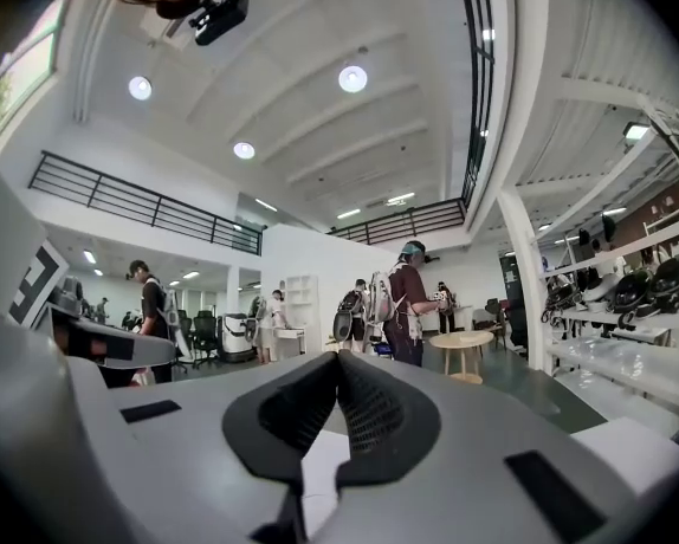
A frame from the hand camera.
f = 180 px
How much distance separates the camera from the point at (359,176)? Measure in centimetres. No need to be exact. 710 centimetres
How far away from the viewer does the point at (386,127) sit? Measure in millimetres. 4875 millimetres
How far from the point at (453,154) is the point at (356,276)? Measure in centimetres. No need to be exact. 617 centimetres
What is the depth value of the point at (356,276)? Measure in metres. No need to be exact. 4.11 metres
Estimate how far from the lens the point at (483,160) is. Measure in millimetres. 2017 millimetres
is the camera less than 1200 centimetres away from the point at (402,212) yes
